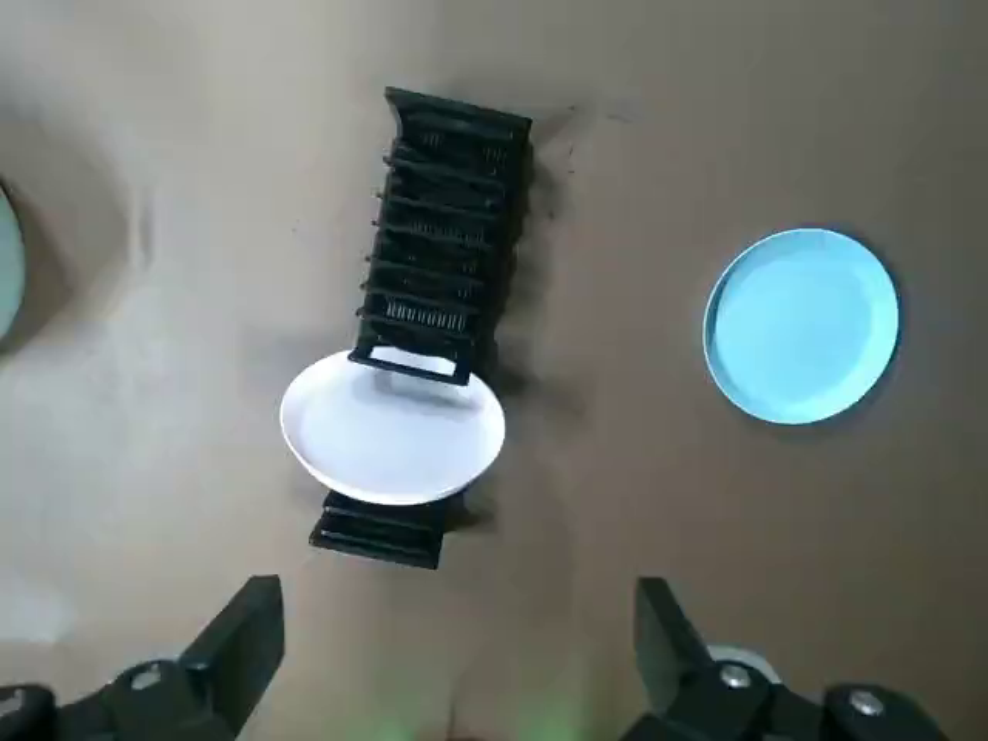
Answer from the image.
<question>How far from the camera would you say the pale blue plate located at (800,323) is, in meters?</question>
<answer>0.575 m</answer>
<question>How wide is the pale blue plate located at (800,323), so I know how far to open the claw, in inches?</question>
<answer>7.2 in</answer>
